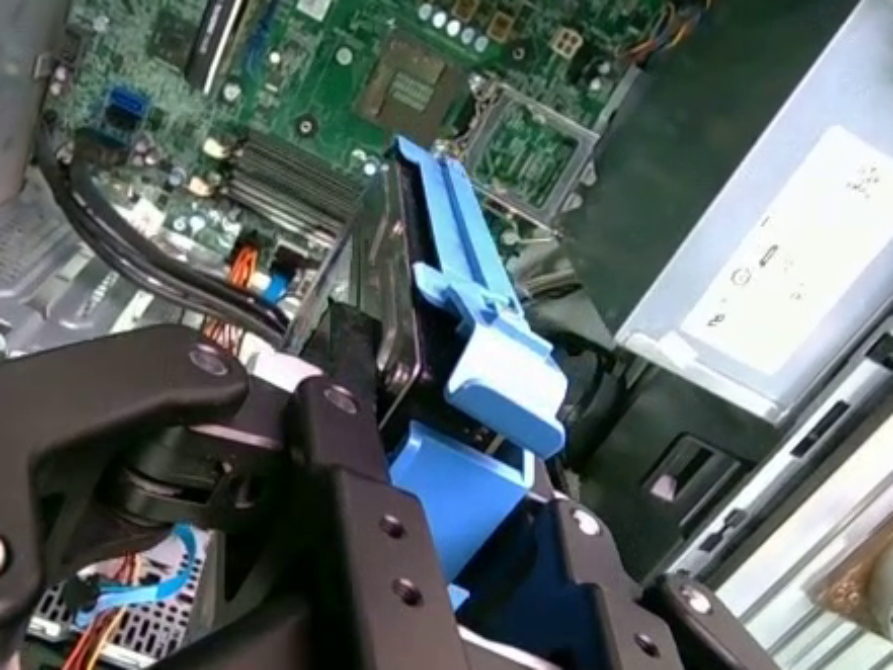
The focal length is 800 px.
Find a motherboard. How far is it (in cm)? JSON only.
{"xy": [233, 100], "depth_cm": 38.5}
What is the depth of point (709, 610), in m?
0.116
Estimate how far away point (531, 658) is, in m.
0.094
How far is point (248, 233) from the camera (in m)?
0.414
